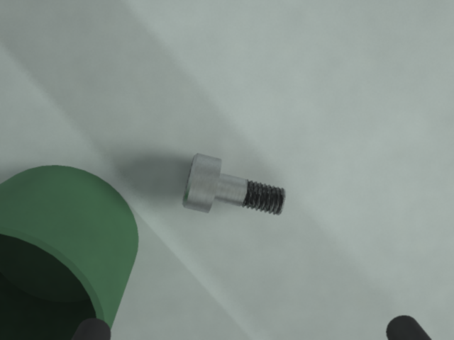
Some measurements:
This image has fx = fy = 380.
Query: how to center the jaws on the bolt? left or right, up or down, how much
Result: 0.1 inches left, 0.5 inches up
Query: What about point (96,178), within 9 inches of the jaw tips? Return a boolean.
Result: True
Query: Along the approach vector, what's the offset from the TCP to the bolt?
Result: 3.8 inches
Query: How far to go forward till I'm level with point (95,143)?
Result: 4.6 inches
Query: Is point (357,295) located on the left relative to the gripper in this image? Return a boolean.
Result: False
